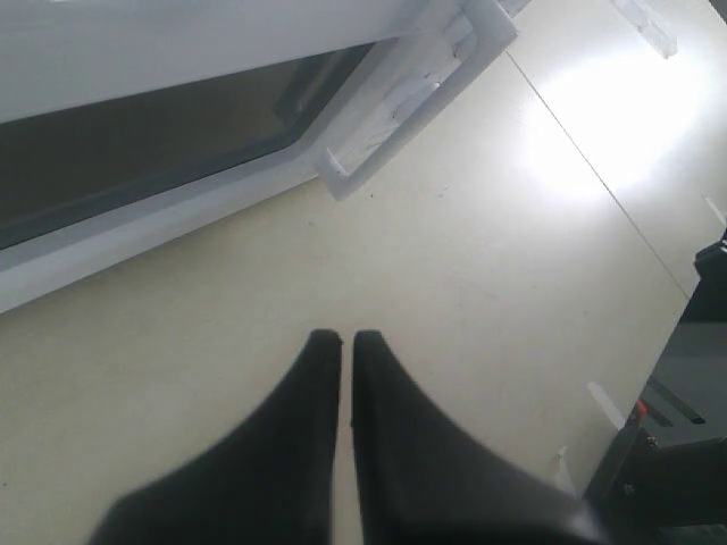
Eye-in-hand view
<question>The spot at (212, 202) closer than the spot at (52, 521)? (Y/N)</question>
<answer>N.</answer>
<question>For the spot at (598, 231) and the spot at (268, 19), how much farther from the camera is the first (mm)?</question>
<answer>494</answer>
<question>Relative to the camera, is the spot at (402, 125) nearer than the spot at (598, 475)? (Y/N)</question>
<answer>Y.</answer>
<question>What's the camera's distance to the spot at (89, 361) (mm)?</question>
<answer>345</answer>
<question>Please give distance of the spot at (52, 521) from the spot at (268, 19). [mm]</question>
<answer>280</answer>
